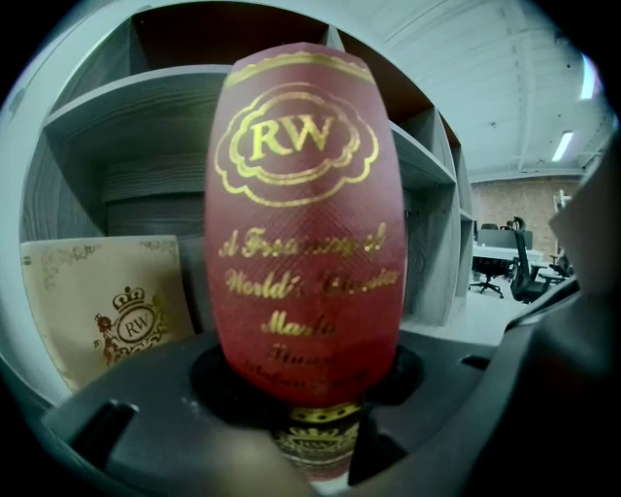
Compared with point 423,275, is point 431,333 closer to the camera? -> Yes
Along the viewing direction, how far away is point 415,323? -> The camera is 28.9 centimetres from point 415,323.
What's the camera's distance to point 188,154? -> The camera is 13.2 centimetres from point 188,154.
